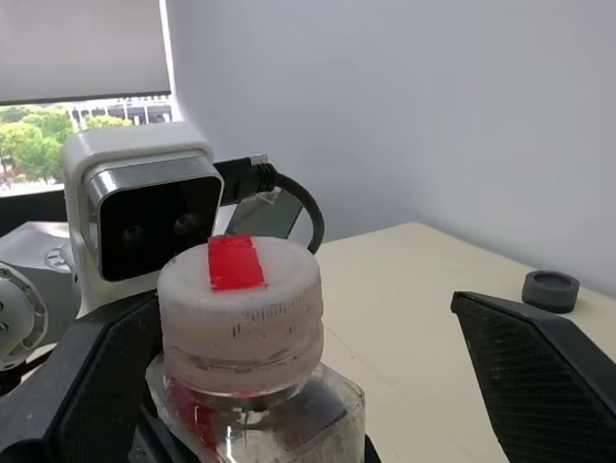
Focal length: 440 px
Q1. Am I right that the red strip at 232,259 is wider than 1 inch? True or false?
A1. False

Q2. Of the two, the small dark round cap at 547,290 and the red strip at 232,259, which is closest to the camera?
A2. The red strip sits closer.

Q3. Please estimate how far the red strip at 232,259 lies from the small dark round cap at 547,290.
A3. I'd say 570 millimetres.

